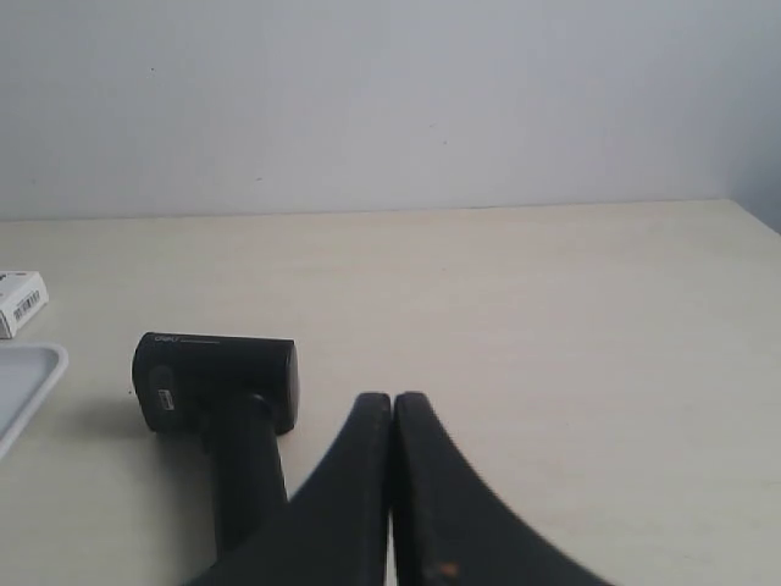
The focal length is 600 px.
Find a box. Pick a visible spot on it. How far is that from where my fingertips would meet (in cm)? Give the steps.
Where the fingertips would meet: at (386, 428), depth ≈ 12.0 cm
Box: at (22, 289), depth ≈ 47.1 cm
Forward = object depth − fingertip depth = 47.1 − 12.0 = 35.1 cm
Right of the fingertips ≈ -28.4 cm
Down from the fingertips ≈ -1.6 cm
Distance = √(forward² + right² + down²) = √(35.1² + (-28.4)² + (-1.6)²) = 45.2 cm
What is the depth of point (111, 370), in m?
0.433
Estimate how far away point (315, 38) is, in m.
0.568
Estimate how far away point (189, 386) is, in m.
0.321
